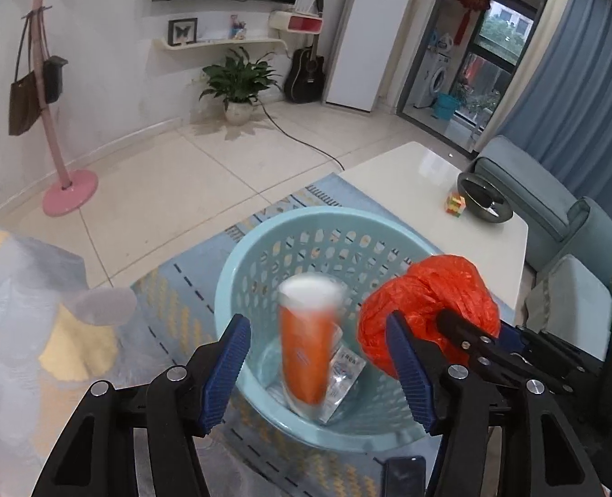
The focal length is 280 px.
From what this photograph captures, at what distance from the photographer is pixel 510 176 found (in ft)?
3.900

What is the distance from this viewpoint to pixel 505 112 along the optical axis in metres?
1.725

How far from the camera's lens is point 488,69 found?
8.398ft

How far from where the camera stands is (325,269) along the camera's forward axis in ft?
1.287

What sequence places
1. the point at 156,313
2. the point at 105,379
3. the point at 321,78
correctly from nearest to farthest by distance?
the point at 105,379, the point at 156,313, the point at 321,78

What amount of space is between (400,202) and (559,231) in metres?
1.112

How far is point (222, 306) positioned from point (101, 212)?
125.9cm

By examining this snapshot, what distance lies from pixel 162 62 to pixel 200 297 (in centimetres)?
156.4

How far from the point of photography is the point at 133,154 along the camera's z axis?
1375 mm

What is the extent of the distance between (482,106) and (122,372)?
4.221m

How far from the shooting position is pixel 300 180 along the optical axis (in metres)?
1.485

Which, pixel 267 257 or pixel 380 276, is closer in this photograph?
pixel 267 257

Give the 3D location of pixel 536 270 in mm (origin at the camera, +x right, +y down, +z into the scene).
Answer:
(1435, 141, 1305)

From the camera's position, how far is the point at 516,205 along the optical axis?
3.975 feet

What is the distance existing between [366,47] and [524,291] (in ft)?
7.245

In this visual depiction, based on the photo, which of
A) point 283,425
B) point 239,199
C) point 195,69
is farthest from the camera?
point 195,69

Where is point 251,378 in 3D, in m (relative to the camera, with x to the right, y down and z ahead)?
(-0.041, 0.096, 0.189)

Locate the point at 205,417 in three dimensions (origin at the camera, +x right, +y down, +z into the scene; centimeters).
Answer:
(-2.9, 4.7, 6.5)

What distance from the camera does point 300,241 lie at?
1.120ft

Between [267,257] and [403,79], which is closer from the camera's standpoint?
[267,257]

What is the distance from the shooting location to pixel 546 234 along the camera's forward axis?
1.128m

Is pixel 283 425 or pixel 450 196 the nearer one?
pixel 283 425

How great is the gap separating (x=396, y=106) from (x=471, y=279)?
2.870 meters
